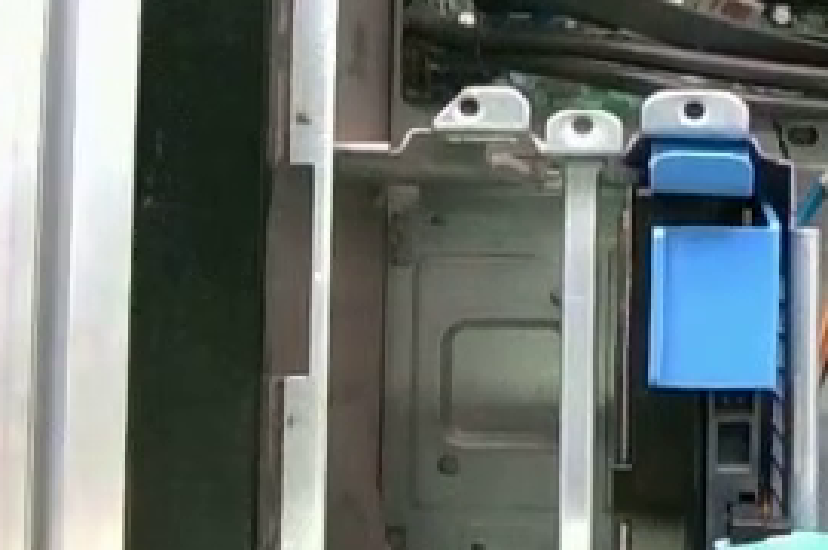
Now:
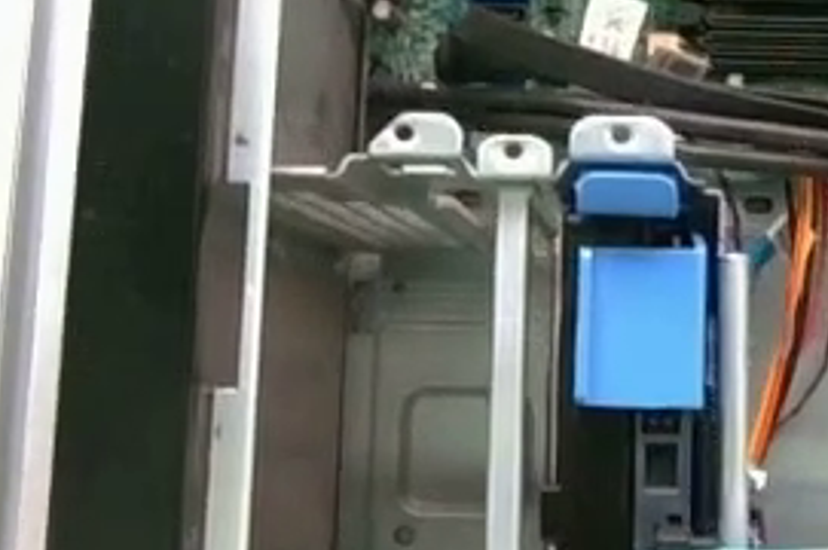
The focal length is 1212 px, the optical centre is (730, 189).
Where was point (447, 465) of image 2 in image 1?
[490, 397]
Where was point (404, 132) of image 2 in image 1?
[469, 106]
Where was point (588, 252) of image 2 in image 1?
[661, 231]
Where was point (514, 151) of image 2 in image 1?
[583, 126]
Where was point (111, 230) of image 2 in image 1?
[174, 217]
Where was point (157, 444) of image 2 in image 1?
[231, 435]
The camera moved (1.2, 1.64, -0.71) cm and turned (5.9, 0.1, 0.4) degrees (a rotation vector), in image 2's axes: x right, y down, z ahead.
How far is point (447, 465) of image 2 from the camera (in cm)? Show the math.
In image 1: (490, 397)
Lens distortion: small
Corrected for the turn = (490, 397) rotated by (-5.9, -0.1, -0.4) degrees = (484, 530)
Parallax in y = 530 - 465 = 65 px
Pixels from centre = 530 - 189 = 341 px
Depth = (focal length * move down - pixels from centre * move ahead) / parallax = (1212 * 1.64 - 341 * (-0.71)) / 65 = (1987.68 - (-242.11)) / 65 = 2229.79 / 65 = 34.3 cm
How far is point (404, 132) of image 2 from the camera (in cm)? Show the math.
In image 1: (469, 106)
Lens distortion: small
Corrected for the turn = (469, 106) rotated by (-5.9, -0.1, -0.4) degrees = (467, 233)
Parallax in y = 233 - 132 = 101 px
Pixels from centre = 233 - 189 = 44 px
Depth = (focal length * move down - pixels from centre * move ahead) / parallax = (1212 * 1.64 - 44 * (-0.71)) / 101 = (1987.68 - (-31.24)) / 101 = 2018.92 / 101 = 20.0 cm
